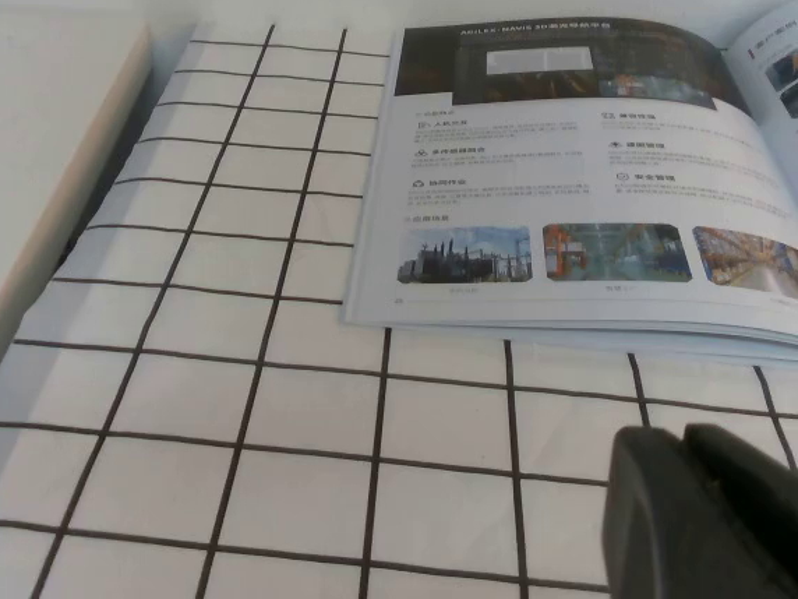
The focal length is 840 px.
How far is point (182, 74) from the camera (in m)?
0.526
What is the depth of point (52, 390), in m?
0.330
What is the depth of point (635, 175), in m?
0.409
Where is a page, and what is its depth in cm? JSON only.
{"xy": [576, 172], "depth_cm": 41.4}
